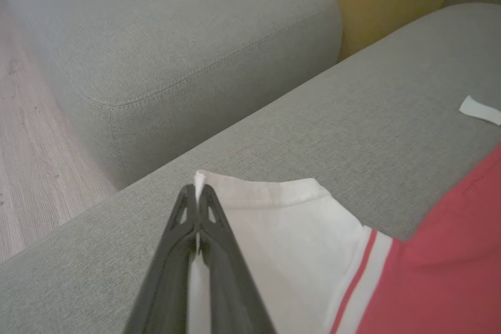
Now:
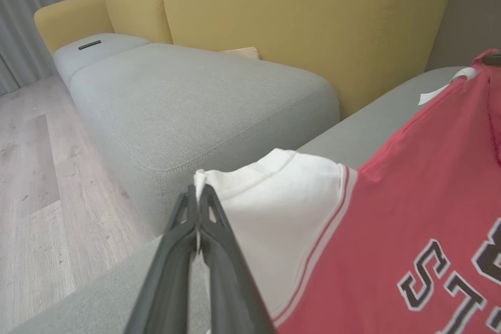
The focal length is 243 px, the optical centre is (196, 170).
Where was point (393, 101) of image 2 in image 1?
[420, 37]
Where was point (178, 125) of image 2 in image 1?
[138, 39]
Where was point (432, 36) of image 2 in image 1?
out of view
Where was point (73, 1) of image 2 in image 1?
out of view
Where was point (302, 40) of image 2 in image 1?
out of view
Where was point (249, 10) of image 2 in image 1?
out of view
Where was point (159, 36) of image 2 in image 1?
out of view
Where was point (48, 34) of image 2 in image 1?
out of view
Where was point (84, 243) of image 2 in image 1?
[30, 182]
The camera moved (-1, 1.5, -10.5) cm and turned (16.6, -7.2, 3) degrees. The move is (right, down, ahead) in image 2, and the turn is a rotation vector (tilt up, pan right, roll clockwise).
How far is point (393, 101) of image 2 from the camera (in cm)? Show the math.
In image 1: (420, 37)
Lens distortion: too large to triangulate
Depth by eye: about 43.3 cm
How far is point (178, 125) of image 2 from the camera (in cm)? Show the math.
In image 1: (138, 39)
Lens distortion: small
With the camera's turn undone = (138, 39) rotated by (-16.6, 7.2, -3) degrees = (170, 123)
Shift in x = 170 - 178 = -8 px, too small to triangulate
Depth by eye: about 53.6 cm
